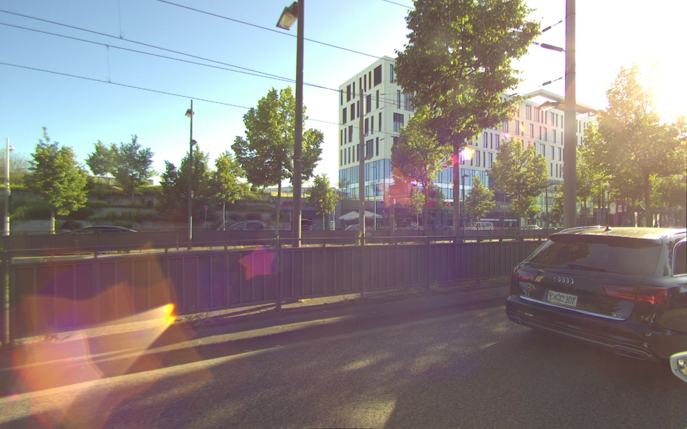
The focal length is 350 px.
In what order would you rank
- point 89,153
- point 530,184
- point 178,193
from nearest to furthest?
1. point 530,184
2. point 178,193
3. point 89,153

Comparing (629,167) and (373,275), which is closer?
(373,275)

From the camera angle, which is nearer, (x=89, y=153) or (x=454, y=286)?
(x=454, y=286)

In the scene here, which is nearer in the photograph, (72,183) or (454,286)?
(454,286)

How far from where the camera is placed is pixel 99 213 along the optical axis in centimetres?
3549

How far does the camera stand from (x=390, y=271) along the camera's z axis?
6032mm

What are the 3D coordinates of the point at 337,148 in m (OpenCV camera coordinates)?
(-1.63, -11.85, 63.39)

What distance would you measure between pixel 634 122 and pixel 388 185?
39.1 ft

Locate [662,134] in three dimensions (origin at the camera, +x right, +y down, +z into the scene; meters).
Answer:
(10.74, -2.70, 11.96)

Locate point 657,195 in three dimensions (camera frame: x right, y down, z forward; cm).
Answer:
(3747, -248, 4235)

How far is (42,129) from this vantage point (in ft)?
116

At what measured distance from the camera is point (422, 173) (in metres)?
21.6

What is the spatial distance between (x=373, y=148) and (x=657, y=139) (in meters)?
43.1

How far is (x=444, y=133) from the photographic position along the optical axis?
7418 mm

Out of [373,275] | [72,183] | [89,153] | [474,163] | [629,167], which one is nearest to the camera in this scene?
[373,275]

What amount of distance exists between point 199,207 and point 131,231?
22568 millimetres

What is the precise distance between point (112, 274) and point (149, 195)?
43.4 meters

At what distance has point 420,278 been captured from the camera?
251 inches

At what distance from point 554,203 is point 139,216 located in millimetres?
57167

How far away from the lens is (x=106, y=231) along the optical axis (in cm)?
1428

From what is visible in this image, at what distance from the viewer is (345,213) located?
53.8 m

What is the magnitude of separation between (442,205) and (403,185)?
1569 inches

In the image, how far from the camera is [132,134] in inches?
1541
